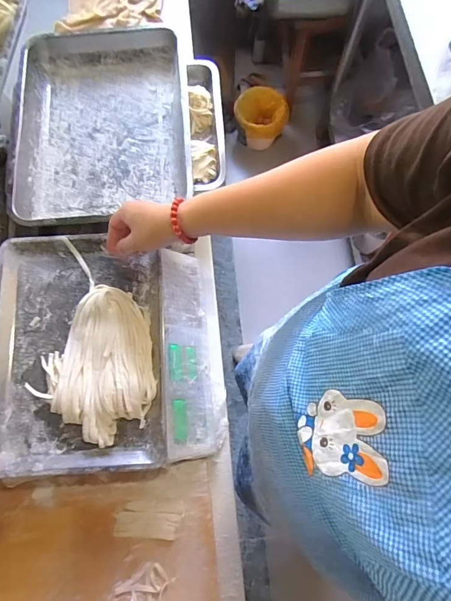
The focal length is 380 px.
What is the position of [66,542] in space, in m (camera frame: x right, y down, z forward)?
(-0.237, 0.360, 0.539)

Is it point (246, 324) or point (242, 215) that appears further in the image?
point (246, 324)

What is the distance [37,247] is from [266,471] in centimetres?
46.3

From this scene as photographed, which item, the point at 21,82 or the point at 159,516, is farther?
the point at 21,82

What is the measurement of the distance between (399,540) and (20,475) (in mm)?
458

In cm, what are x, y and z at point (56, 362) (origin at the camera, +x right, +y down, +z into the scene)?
(-24.3, 9.0, 53.3)

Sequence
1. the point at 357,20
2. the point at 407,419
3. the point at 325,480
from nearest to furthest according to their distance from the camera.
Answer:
the point at 407,419
the point at 325,480
the point at 357,20

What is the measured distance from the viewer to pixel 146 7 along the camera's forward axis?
89.9 cm

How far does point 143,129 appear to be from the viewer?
0.705m

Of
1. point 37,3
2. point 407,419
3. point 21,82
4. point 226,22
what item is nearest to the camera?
point 407,419

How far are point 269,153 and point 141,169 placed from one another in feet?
3.777

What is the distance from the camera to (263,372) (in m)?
0.486

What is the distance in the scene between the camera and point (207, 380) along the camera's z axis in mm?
626

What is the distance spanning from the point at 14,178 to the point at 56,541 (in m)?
0.570

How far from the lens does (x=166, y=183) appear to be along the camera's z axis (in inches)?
26.05

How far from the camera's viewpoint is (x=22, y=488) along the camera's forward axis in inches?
22.08

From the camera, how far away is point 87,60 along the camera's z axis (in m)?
0.739

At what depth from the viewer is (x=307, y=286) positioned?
153.5 cm

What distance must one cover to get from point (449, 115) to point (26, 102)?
688mm

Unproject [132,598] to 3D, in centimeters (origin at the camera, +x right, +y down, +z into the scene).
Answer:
(-13.2, 42.3, 51.6)

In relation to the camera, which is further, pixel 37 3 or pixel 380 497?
pixel 37 3

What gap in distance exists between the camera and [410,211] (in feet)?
1.070

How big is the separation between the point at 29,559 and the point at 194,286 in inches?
19.16
